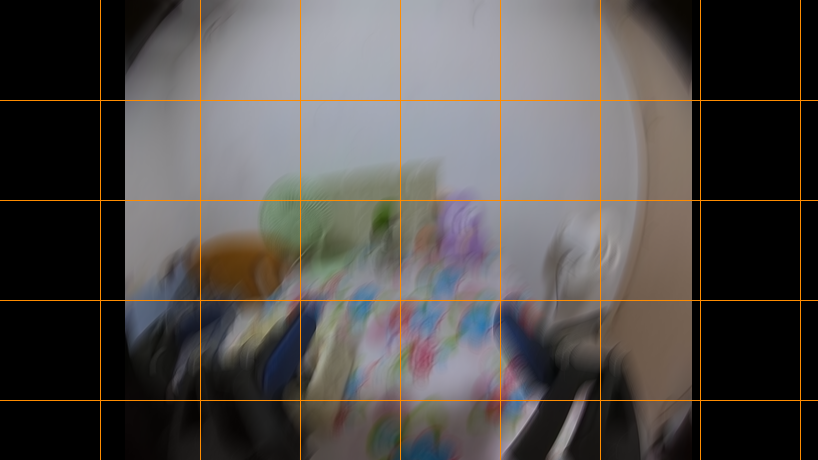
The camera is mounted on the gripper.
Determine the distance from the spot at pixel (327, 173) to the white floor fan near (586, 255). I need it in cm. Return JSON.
{"answer_cm": 95.0}

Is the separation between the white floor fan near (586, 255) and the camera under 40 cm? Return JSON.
{"answer": false}

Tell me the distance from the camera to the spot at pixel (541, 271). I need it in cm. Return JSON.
{"answer_cm": 81.1}

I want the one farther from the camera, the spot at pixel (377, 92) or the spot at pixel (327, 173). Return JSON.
{"answer": "spot at pixel (327, 173)"}

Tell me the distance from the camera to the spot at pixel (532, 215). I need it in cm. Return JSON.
{"answer_cm": 72.2}

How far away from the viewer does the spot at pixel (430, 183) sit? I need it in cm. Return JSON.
{"answer_cm": 70.7}

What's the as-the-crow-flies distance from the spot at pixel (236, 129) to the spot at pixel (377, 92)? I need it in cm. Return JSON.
{"answer_cm": 63.5}

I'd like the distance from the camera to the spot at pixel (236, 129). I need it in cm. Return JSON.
{"answer_cm": 62.3}

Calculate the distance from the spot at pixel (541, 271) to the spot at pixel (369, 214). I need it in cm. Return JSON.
{"answer_cm": 75.2}

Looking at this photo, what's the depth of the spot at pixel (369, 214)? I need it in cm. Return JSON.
{"answer_cm": 75.8}

